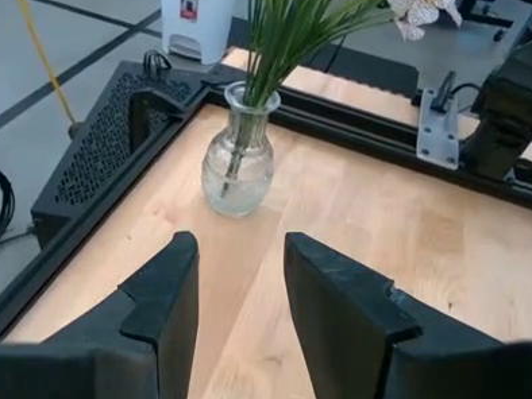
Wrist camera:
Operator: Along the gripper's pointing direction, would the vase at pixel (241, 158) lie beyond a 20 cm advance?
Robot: yes
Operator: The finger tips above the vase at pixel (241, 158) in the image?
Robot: no
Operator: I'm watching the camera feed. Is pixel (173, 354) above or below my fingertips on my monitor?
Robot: below
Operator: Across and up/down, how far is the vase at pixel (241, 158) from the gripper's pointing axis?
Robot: right by 2.4 cm, then down by 6.3 cm
